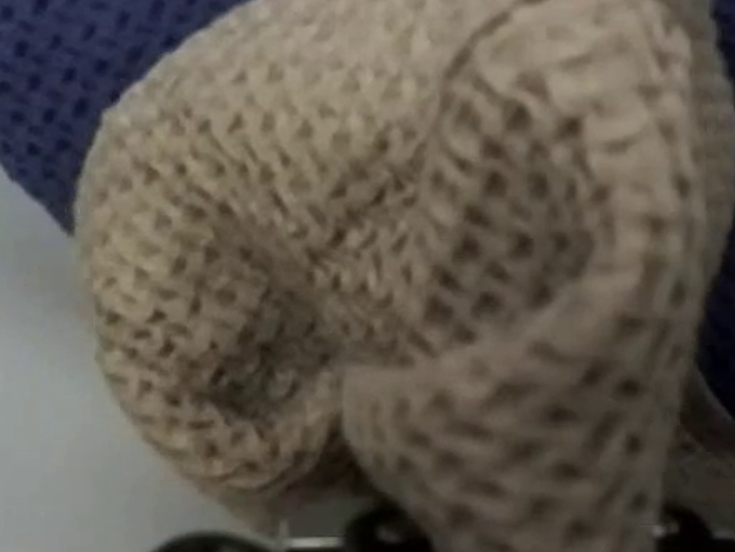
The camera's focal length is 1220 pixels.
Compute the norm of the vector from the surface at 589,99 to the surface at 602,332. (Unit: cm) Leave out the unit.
2.0

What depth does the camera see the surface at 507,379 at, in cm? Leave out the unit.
11.0

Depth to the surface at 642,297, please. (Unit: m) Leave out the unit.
0.105

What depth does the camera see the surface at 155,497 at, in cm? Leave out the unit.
25.1

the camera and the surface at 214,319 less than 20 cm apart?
yep

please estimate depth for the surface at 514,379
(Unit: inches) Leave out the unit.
4.3

